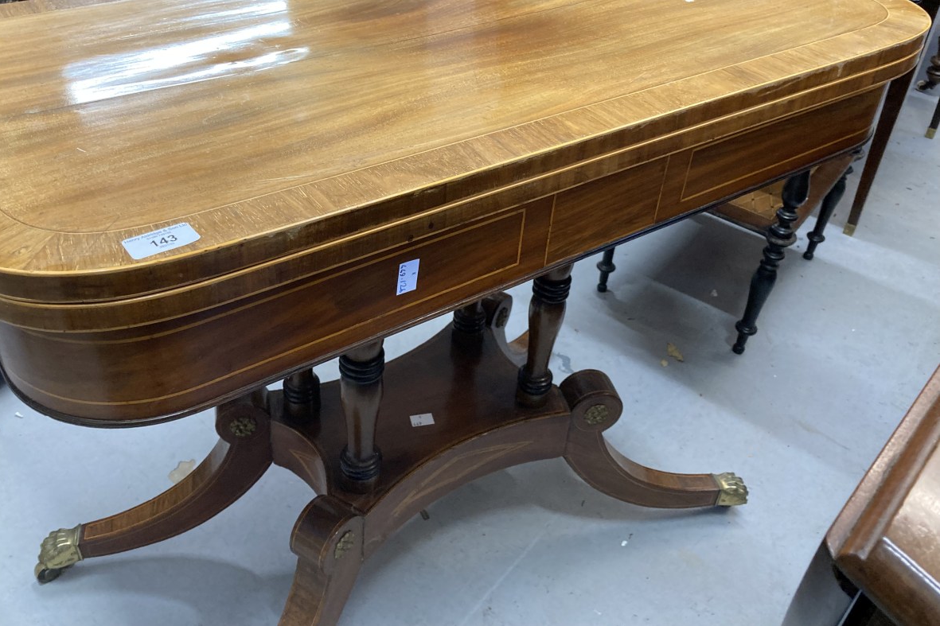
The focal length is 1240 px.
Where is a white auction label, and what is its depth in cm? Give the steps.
Position in the image: (161, 240)
Opposite edges: (124, 249), (196, 231)
Span in pixels = √((196 − 124)² + (249 − 231)²) = 74 px
True span ≈ 5.6 cm
Depth = focal length × true span / span in pixels = 1240 × 5.6 / 74 = 93.8 cm
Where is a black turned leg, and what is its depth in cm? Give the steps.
Position in the image: (772, 255)
Opposite edges: (735, 352), (805, 170)
Span in pixels = √((805 − 735)² + (352 − 170)²) = 195 px
True span ≈ 26.4 cm
Depth = focal length × true span / span in pixels = 1240 × 26.4 / 195 = 167.9 cm
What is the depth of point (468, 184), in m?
1.017
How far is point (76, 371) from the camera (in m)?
0.961
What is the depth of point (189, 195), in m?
0.976
